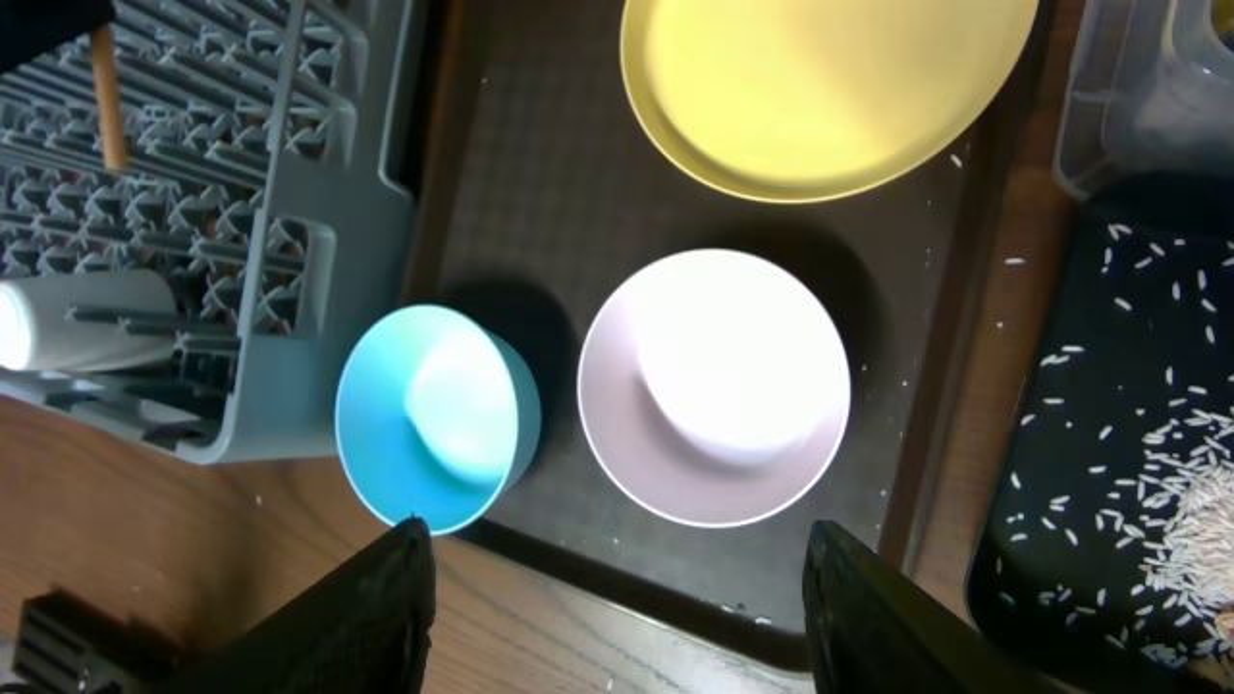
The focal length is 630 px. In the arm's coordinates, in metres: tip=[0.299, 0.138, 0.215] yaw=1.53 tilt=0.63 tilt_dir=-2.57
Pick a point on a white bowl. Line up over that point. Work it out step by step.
White bowl: pixel (714, 367)
Going straight down, the gripper lands at: (786, 455)
Gap right in the picture ≈ -0.036 m
Gap up in the picture ≈ 0.041 m
Picture right, in the arm's axes = (cos(yaw), sin(yaw)) = (cos(1.53), sin(1.53)) = (0.041, 0.999)
Picture up, in the arm's axes = (-sin(yaw), cos(yaw)) = (-0.999, 0.041)
Move = gap right · picture right + gap up · picture up = -0.036 · (0.041, 0.999) + 0.041 · (-0.999, 0.041) = (-0.042, -0.034) m
Target = tip + move = (0.299, 0.138) + (-0.042, -0.034) = (0.257, 0.104) m
Distance to move = √((-0.042)² + (-0.034)²) = 0.054 m
Lined up before moving (within 0.02 m)? 0.054 ≥ 0.02, so no
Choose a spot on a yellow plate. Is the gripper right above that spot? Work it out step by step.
Yellow plate: pixel (803, 95)
Going straight down, the gripper lands at: (786, 455)
Gap right in the picture ≈ 0.008 m
Gap up in the picture ≈ 0.172 m
Picture right, in the arm's axes = (cos(yaw), sin(yaw)) = (cos(1.53), sin(1.53)) = (0.041, 0.999)
Picture up, in the arm's axes = (-sin(yaw), cos(yaw)) = (-0.999, 0.041)
Move = gap right · picture right + gap up · picture up = 0.008 · (0.041, 0.999) + 0.172 · (-0.999, 0.041) = (-0.171, 0.015) m
Target = tip + move = (0.299, 0.138) + (-0.171, 0.015) = (0.128, 0.153) m
Distance to move = √((-0.171)² + 0.015²) = 0.172 m
Lined up (within 0.02 m)? 0.172 ≥ 0.02, so no
